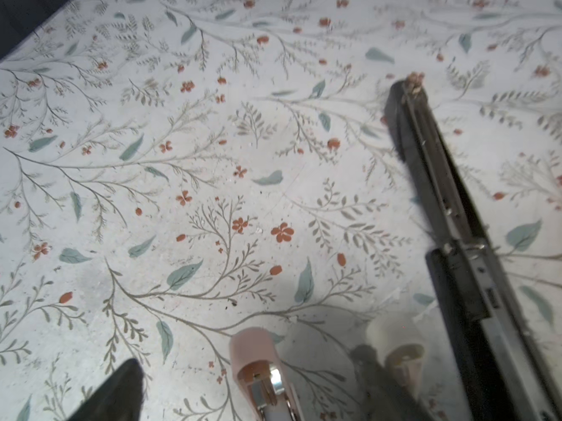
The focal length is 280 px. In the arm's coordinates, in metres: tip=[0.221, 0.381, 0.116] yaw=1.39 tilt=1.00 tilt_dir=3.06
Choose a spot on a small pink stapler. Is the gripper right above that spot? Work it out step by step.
Small pink stapler: pixel (258, 372)
Where the gripper would land: (260, 379)
Offset right in the image: about -0.002 m
Offset up in the image: about 0.003 m
Image right, in the arm's axes = (cos(yaw), sin(yaw)) = (cos(1.39), sin(1.39)) = (0.180, 0.984)
Image up, in the arm's axes = (-sin(yaw), cos(yaw)) = (-0.984, 0.180)
Move = offset right * image right + offset up * image up = -0.002 * (0.180, 0.984) + 0.003 * (-0.984, 0.180) = (-0.003, -0.001) m
Goal = tip + move = (0.221, 0.381) + (-0.003, -0.001) = (0.218, 0.380) m
Distance to move = sqrt((-0.003)^2 + (-0.001)^2) = 0.003 m
Lined up (within 0.02 m)? 0.003 < 0.02, so yes
